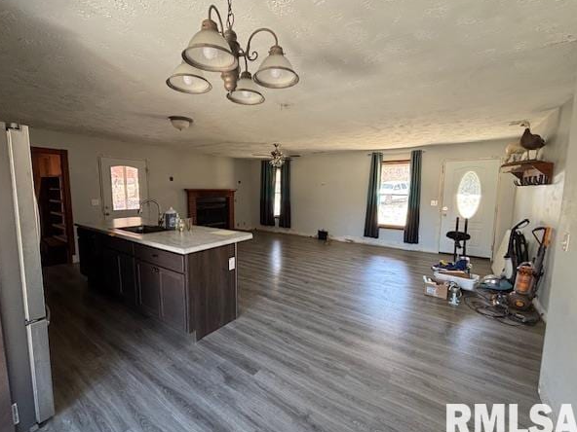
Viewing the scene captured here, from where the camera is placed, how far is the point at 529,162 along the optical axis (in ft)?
11.0

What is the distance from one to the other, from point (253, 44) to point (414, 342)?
285 cm

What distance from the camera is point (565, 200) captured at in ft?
5.98

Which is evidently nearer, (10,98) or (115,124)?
(10,98)

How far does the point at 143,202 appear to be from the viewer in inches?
226

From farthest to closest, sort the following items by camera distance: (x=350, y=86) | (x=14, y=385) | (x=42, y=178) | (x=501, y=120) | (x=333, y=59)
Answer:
1. (x=42, y=178)
2. (x=501, y=120)
3. (x=350, y=86)
4. (x=333, y=59)
5. (x=14, y=385)

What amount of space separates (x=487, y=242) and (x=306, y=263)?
3776 millimetres

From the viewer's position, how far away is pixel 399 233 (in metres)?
6.60

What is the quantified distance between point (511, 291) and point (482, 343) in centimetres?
149

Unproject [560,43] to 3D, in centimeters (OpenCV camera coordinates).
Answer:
(176, -112, 180)

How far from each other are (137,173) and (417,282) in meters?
5.90

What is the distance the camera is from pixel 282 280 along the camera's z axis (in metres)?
4.20

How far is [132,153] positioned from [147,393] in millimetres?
5230

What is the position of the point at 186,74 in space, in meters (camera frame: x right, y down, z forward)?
(-0.56, -0.77, 1.46)

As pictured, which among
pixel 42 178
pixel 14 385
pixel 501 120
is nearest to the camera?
pixel 14 385

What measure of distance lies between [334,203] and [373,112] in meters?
4.25

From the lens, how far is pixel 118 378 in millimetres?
1993

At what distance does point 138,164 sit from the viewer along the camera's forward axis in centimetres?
586

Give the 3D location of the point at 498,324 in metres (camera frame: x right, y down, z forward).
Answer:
(2.27, 1.18, 2.95)

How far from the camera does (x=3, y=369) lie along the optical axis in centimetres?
136

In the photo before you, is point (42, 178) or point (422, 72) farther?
point (42, 178)

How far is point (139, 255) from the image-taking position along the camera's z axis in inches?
108

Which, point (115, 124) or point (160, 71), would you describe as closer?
point (160, 71)
